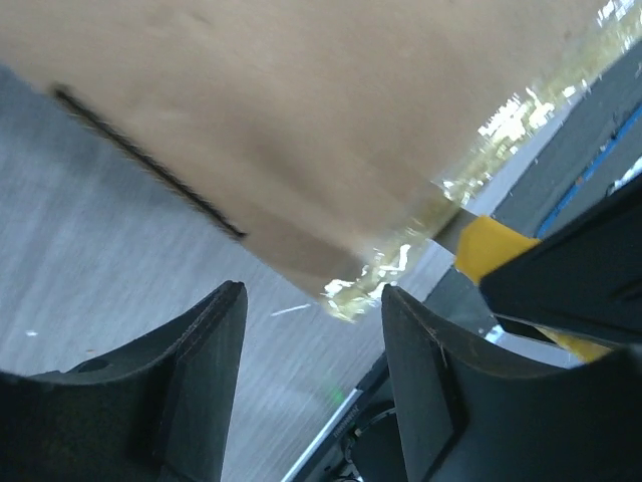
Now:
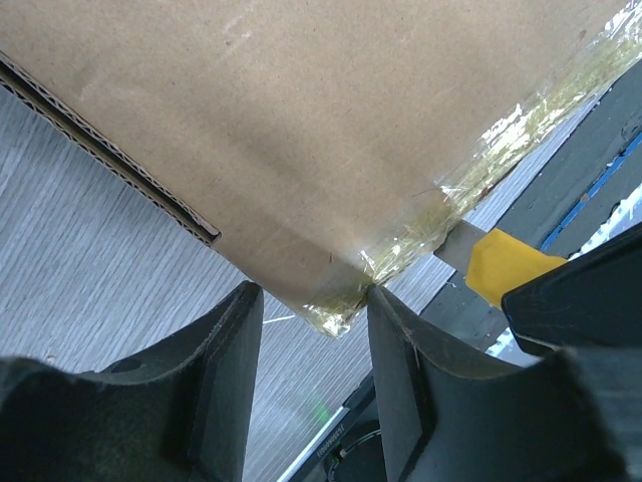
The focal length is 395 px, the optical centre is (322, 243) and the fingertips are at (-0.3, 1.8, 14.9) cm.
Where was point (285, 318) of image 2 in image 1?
[301, 307]
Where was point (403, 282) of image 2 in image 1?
[411, 269]
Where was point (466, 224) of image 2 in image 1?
[465, 212]
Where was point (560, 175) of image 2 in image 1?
[555, 161]
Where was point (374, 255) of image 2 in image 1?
[385, 246]
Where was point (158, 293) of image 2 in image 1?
[185, 289]
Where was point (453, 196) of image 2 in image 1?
[453, 188]
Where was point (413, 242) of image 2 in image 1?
[421, 233]
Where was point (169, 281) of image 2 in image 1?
[195, 277]
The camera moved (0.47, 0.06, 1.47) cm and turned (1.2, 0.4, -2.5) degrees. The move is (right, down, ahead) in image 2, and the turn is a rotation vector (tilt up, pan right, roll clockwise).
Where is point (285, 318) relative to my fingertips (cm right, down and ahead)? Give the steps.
Match in image 1: (301, 307)
Lens distortion: small
Corrected for the turn = (301, 307) rotated by (-1.2, -0.4, 2.5) degrees = (295, 315)
Disparity in x = 295 − 285 = 10 px
Pixels from centre = 295 − 322 = -27 px
Depth = (focal length × move right − pixels from centre × move ahead) / disparity = (395 × 0.47 − (-27) × 1.47) / 10 = (185.65 − (-39.69)) / 10 = 225.34 / 10 = 22.5 cm
Right of the camera = (x − centre x) × depth / focal length = (285 − 322) × 22.5 / 395 = -2.1 cm
Down from the camera = (y − centre y) × depth / focal length = (318 − 243) × 22.5 / 395 = 4.3 cm
Offset = (right, down, depth) − fingertips = (-2.1, 4.3, 22.5) − (-0.3, 1.8, 14.9) = (-1.8, 2.5, 7.6) cm
Would closing now pinch that exact spot? no
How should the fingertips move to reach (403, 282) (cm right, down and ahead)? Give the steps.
Match in image 1: (411, 269)
Lens distortion: small
Corrected for the turn = (411, 269) rotated by (-1.2, -0.4, 2.5) degrees = (407, 281)
Disparity in x = 407 − 403 = 4 px, too small to triangulate
Depth by eye ≈ 24.7 cm
Right of the camera = (x − centre x) × depth / focal length = (403 − 322) × 24.7 / 395 = 5.1 cm
Down from the camera = (y − centre y) × depth / focal length = (282 − 243) × 24.7 / 395 = 2.4 cm
Offset = (right, down, depth) − fingertips = (5.1, 2.4, 24.7) − (-0.3, 1.8, 14.9) = (5.4, 0.6, 9.8) cm
Would closing now pinch that exact spot? no
